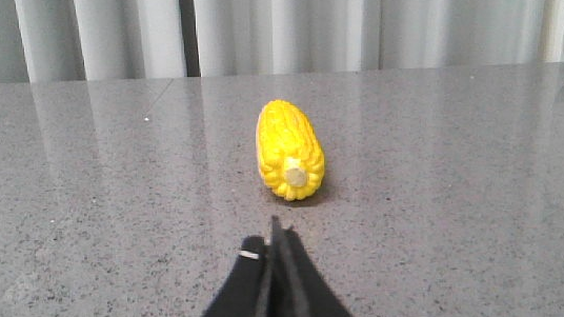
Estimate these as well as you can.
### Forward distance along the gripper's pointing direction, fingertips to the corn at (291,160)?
The approach-axis offset between the TCP and the corn at (291,160) is 23.7 cm.

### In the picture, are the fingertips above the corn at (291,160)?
No.

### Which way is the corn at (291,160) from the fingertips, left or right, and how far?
The lateral move that lines the hand up with the corn at (291,160) is 1.5 cm right.

